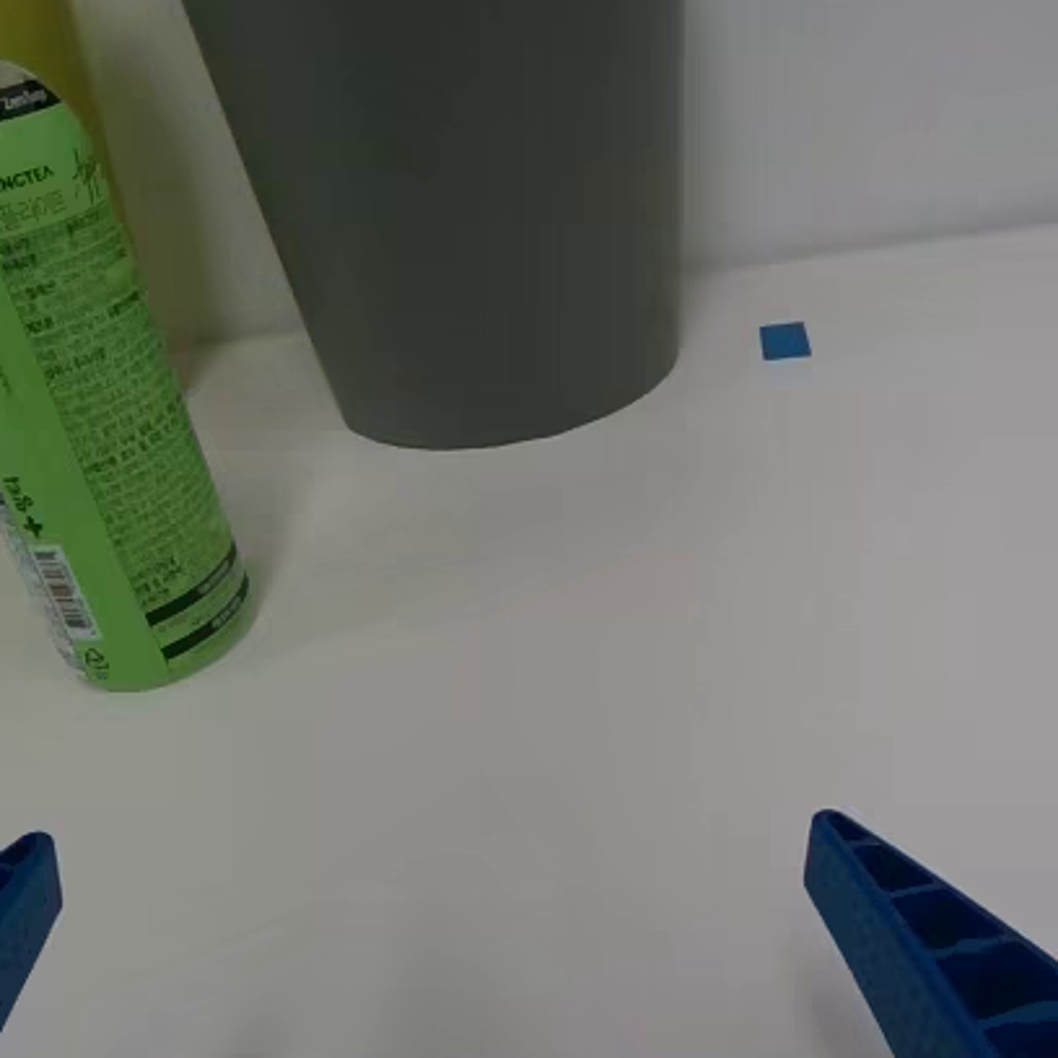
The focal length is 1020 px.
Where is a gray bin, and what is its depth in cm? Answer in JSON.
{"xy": [444, 40], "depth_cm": 32.0}
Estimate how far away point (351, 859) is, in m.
0.239
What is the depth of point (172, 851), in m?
0.253
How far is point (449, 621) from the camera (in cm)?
31.1
